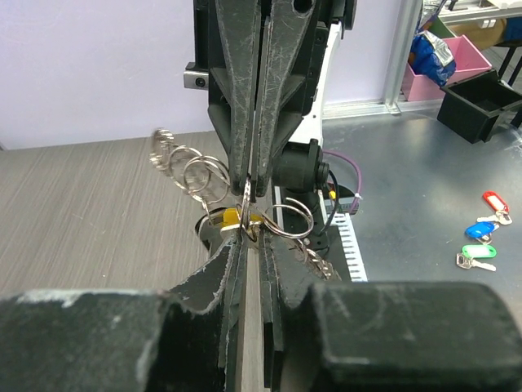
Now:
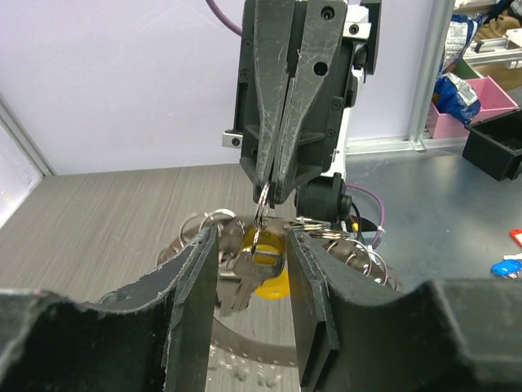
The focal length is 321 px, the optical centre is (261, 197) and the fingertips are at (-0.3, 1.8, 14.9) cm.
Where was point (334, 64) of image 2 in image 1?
[318, 0]
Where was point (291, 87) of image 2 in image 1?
[266, 38]
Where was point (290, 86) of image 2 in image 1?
[265, 37]
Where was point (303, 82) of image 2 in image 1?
[281, 27]
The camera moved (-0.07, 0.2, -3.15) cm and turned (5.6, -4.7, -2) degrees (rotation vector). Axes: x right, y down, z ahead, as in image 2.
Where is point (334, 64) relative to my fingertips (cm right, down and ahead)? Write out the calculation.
Same point in image 1: (318, 0)
Lens distortion: small
With the camera's turn undone = (318, 0) rotated by (-5.6, 4.7, 2) degrees = (348, 40)
Disparity in y = 40 − 64 = -24 px
Pixels from centre = 40 − 197 = -157 px
Depth = (focal length × move down − pixels from centre × move ahead) / disparity = (321 × 0.2 − (-157) × (-3.15)) / (-24) = (64.2 − 494.55) / (-24) = -430.35 / (-24) = 17.9 cm
Right of the camera = (x − centre x) × depth / focal length = (334 − 261) × 17.9 / 321 = 4.1 cm
Down from the camera = (y − centre y) × depth / focal length = (64 − 197) × 17.9 / 321 = -7.4 cm
From the fingertips = (right, down, depth) − fingertips = (4.1, -7.4, 17.9) − (-0.3, 1.8, 14.9) = (4.4, -9.2, 3.0) cm
Would closing now pinch that exact spot? no
